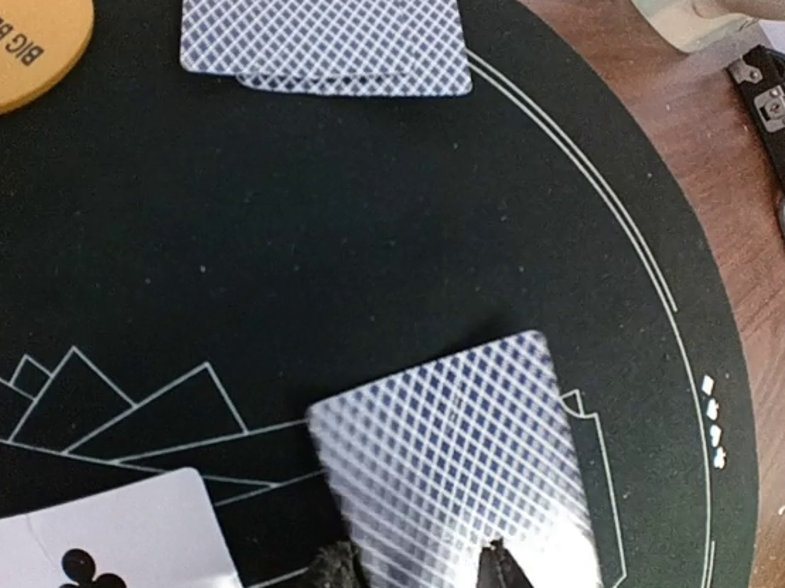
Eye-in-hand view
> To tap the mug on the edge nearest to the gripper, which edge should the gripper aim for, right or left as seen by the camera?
left
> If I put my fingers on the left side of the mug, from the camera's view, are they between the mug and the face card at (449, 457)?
yes
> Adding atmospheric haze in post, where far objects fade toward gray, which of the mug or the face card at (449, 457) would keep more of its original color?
the face card
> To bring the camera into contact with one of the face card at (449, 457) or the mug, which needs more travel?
the mug
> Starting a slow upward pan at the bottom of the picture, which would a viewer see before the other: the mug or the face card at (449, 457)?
the face card
